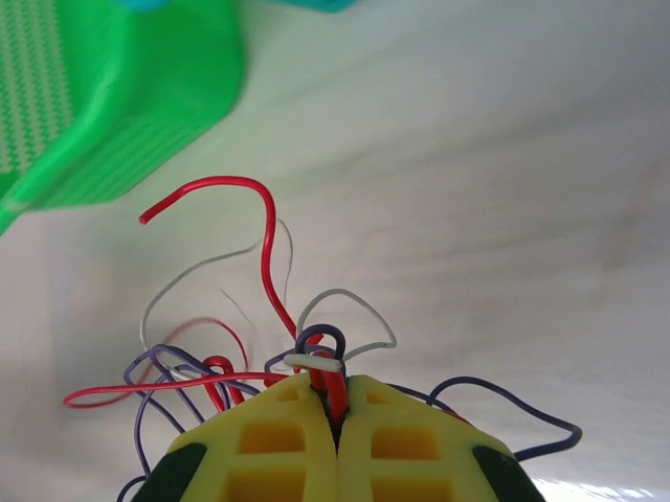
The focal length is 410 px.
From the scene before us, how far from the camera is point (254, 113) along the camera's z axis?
25.6 centimetres

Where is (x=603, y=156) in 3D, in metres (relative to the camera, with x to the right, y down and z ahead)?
(0.100, -0.035, 0.151)

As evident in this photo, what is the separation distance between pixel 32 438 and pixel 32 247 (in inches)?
8.80

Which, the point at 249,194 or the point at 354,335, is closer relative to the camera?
the point at 354,335

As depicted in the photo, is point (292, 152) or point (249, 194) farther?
point (249, 194)

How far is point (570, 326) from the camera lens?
0.16m

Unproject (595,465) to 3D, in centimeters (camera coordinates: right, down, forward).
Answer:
(9.9, 8.1, 15.4)

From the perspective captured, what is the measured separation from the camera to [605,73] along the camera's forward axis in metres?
0.15

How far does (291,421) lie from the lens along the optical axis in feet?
0.23

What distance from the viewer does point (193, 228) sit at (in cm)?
29.4

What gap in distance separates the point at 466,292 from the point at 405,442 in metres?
0.12

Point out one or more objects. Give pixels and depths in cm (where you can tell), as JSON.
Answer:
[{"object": "cables", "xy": [300, 348]}, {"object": "green basket", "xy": [127, 94], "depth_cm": 18.0}]

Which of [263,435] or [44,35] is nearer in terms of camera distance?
[263,435]

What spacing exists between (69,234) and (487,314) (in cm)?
40.8

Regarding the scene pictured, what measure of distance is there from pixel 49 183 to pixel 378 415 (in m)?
0.23

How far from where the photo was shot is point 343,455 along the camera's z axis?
6.1 cm

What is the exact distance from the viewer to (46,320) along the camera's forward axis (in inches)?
17.65

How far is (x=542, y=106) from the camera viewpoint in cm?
16.3
